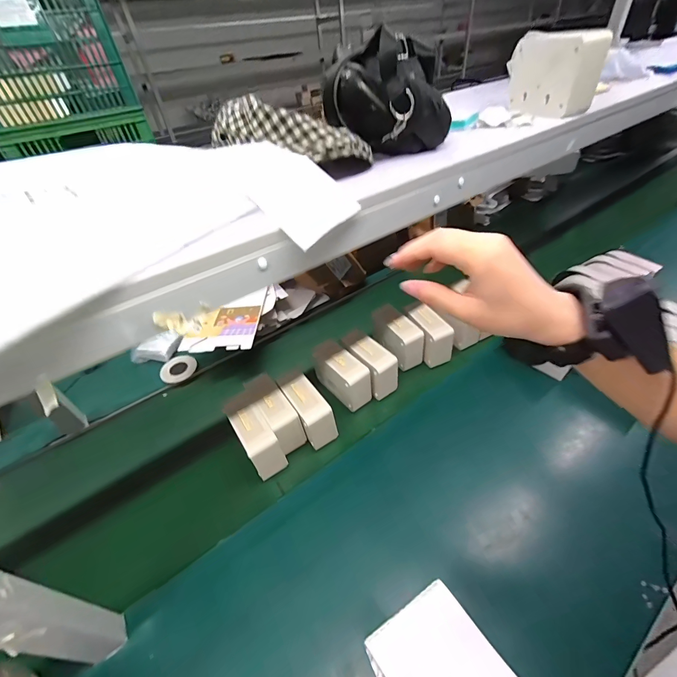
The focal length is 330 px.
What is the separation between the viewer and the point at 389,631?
1.398ft

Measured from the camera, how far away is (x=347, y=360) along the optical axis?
678 mm

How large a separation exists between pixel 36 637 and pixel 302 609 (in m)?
0.331

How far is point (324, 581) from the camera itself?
21.71 inches

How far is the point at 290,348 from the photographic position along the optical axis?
889mm

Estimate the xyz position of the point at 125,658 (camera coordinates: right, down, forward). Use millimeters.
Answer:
(-283, 424, 439)

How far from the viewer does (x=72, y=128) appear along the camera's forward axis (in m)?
1.031

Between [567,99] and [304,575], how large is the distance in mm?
878

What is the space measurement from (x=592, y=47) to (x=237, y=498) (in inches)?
40.86

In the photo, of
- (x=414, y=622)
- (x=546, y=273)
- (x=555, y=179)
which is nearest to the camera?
(x=414, y=622)

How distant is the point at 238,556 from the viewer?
527mm

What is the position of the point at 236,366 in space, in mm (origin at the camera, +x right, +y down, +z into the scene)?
(-264, 72, 861)

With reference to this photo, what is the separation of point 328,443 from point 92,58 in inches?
51.20

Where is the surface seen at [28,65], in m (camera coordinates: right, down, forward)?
(-0.862, -0.758, 0.922)

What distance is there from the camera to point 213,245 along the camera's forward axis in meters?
0.317

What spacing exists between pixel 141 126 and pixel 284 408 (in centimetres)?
114.7

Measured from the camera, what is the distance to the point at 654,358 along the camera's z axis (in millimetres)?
238

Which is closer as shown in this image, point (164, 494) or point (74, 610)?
point (74, 610)

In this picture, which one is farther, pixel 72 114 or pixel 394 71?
pixel 72 114

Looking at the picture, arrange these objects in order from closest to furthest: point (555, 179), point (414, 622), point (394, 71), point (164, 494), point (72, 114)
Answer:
point (394, 71)
point (414, 622)
point (164, 494)
point (72, 114)
point (555, 179)

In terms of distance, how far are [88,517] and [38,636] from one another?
0.267 metres

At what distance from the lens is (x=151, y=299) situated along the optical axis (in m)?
0.292

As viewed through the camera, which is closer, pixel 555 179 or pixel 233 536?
pixel 233 536
